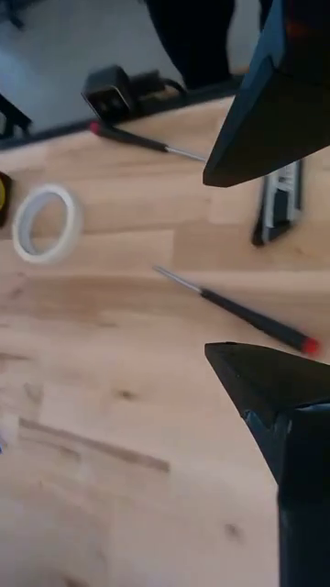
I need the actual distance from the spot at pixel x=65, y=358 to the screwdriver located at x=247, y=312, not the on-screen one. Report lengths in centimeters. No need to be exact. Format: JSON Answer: {"result_cm": 21}
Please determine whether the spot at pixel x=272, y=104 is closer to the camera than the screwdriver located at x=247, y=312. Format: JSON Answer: {"result": true}
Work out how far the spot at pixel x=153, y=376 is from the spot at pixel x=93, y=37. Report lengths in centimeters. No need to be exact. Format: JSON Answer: {"result_cm": 200}
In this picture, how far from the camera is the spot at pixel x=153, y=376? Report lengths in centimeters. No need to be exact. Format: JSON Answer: {"result_cm": 29}
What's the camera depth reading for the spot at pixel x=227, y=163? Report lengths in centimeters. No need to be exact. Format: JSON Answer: {"result_cm": 9}
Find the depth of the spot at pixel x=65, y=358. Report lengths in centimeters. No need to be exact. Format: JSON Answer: {"result_cm": 34}
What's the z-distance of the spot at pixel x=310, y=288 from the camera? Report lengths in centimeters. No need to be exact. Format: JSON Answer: {"result_cm": 25}
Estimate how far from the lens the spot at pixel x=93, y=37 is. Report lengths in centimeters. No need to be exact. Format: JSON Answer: {"result_cm": 160}
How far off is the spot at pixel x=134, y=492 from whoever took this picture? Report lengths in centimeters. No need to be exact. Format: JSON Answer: {"result_cm": 28}
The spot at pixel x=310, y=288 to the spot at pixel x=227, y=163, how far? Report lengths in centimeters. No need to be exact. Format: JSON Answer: {"result_cm": 19}
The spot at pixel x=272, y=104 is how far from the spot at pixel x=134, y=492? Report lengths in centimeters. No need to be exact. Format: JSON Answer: {"result_cm": 32}
